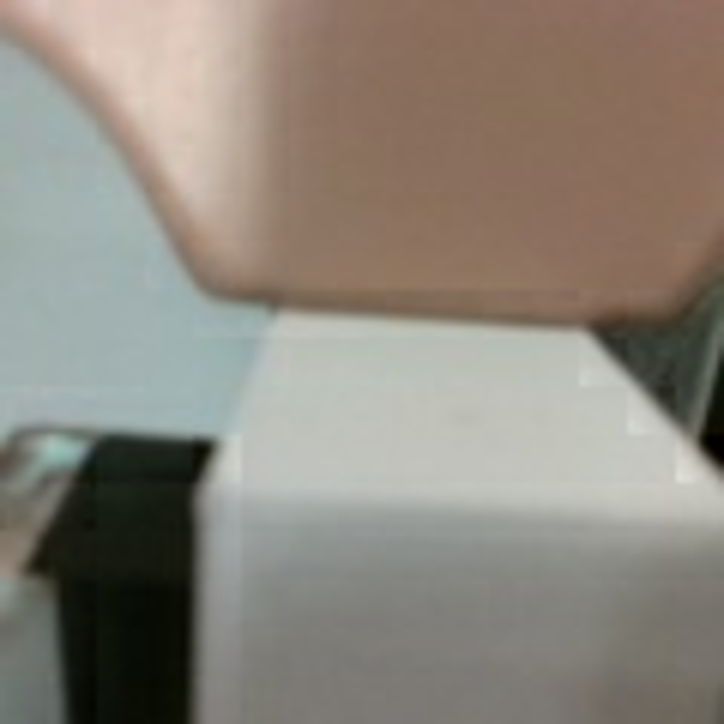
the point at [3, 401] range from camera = 329 millimeters
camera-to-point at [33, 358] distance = 323 millimeters
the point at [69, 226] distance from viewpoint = 302 millimeters
